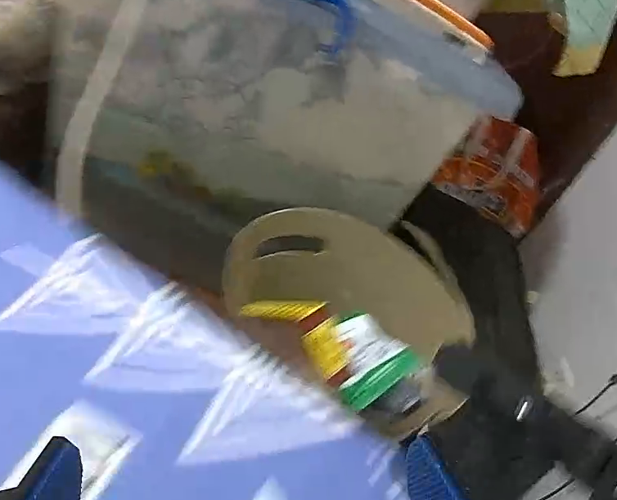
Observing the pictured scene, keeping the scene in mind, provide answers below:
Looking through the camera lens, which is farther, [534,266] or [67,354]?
[534,266]

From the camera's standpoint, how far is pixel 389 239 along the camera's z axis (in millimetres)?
446

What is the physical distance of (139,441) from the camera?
20.3cm

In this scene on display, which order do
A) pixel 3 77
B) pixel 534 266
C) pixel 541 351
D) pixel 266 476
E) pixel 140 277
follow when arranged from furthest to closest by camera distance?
pixel 534 266 > pixel 541 351 > pixel 3 77 > pixel 140 277 > pixel 266 476

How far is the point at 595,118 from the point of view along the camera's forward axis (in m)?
1.019

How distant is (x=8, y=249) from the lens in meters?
0.256

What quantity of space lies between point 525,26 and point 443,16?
710 millimetres

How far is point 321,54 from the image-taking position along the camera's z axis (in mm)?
390

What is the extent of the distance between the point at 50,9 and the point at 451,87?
1.287 ft

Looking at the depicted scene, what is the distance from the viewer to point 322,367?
1.116ft

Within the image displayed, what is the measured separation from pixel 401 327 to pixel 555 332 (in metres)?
0.683

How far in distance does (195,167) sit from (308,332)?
21.7 cm

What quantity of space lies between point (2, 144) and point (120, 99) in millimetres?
164

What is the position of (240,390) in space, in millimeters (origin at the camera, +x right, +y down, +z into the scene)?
(-34, 71, 245)

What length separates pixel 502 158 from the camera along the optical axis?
1109mm

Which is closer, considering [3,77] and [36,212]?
[36,212]

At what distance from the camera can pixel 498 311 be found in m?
0.808

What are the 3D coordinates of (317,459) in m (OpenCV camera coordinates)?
(0.006, 0.103, 0.233)

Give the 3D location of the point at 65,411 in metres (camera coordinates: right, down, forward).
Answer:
(-0.109, 0.071, 0.197)

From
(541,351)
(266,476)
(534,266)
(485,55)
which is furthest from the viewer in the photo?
(534,266)

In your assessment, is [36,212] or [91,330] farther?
[36,212]

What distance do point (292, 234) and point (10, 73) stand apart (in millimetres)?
364

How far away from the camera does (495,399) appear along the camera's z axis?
15.6 cm
